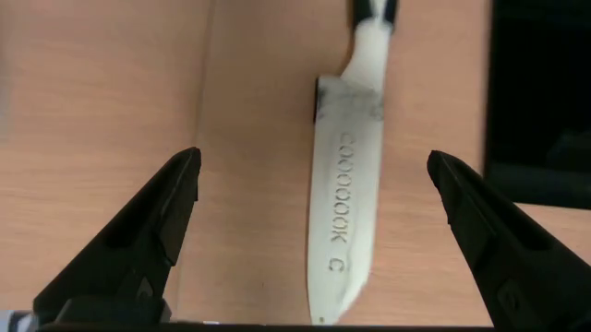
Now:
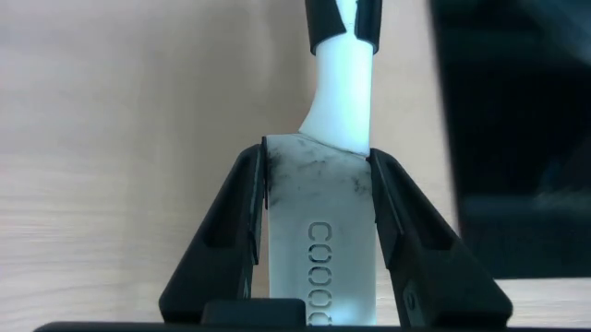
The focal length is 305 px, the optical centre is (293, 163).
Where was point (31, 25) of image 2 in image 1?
out of view
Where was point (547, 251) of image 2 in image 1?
[557, 186]
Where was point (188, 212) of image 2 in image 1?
[240, 112]
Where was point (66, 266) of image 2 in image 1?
[131, 147]
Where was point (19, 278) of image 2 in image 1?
[91, 152]
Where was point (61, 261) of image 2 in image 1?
[126, 142]
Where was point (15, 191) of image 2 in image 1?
[81, 74]
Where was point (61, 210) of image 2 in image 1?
[124, 97]
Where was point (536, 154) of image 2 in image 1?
[570, 97]
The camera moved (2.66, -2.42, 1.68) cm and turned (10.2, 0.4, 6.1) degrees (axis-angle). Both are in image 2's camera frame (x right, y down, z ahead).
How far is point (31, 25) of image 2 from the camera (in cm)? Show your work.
Match in image 1: out of view, so can't triangulate
Depth by eye ≈ 21.1 cm
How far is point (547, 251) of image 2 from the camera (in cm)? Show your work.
Match in image 1: (557, 186)
Lens distortion: small
Corrected for the turn = (557, 186) rotated by (-10.2, -0.4, -6.1) degrees = (563, 213)
Shift in y = 213 - 251 = -38 px
Pixels from centre = 213 - 163 = 50 px
Depth = (focal length × move down - pixels from centre × move ahead) / shift = (305 × (-2.42) - 50 × 1.68) / (-38) = (-738.1 - 84) / (-38) = -822.1 / (-38) = 21.6 cm
